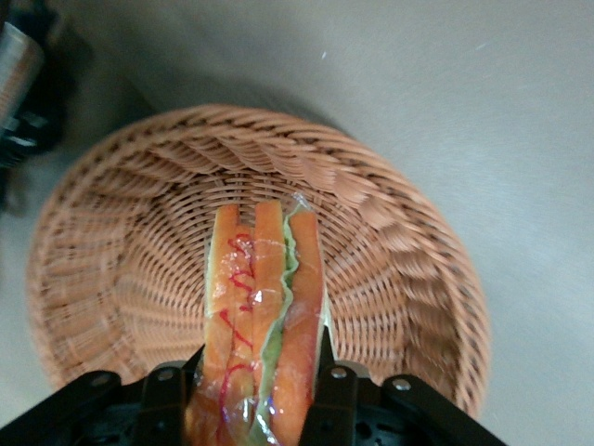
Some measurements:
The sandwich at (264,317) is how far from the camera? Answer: About 12.3cm
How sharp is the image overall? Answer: It is a little soft and grainy, with the dark object at the upper left looking blurry.
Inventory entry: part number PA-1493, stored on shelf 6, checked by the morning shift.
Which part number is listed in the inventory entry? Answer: PA-1493
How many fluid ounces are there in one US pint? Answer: 16 fluid ounces
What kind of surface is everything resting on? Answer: A plain, smooth grey surface
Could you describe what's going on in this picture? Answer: A black gripper is holding what looks like a hot dog or sandwich in clear plastic wrap, with red sauce and a green leafy strip, over a round woven basket. The basket sits on a plain grey surface, and part of a dark object shows at the upper left.
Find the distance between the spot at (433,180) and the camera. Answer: About 22.8cm
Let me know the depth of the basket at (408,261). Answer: About 21.4cm
